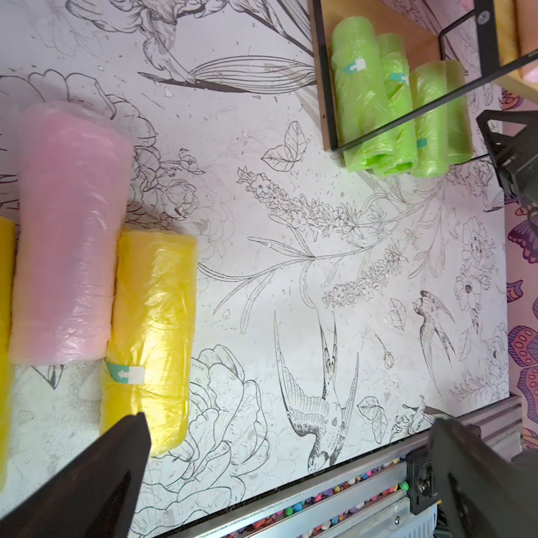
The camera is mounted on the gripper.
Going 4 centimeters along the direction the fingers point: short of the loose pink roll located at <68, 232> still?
Yes

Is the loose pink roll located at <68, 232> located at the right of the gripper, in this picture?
No

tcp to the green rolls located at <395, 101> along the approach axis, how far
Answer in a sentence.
It's 31.7 centimeters.

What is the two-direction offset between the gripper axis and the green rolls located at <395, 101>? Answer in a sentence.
To line the gripper up with the green rolls located at <395, 101> in its own frame, it should move 11.6 centimeters right and 8.7 centimeters up.

